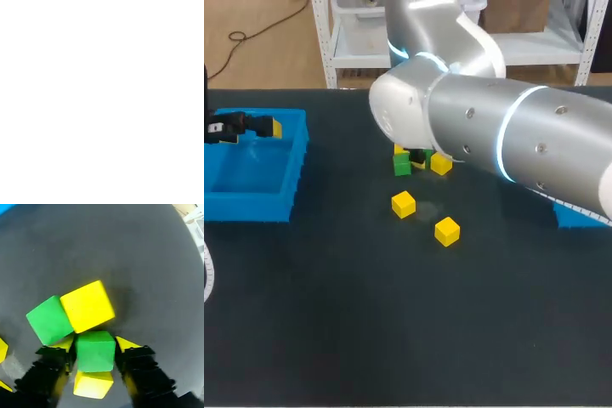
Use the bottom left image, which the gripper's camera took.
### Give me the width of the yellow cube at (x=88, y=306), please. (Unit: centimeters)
Approximately 3.2 cm.

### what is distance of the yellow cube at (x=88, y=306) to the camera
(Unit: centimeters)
Approximately 7.8 cm.

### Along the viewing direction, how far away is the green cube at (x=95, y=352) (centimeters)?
Approximately 8.2 cm.

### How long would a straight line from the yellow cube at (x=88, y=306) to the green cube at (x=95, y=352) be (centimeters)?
Approximately 3.8 cm.

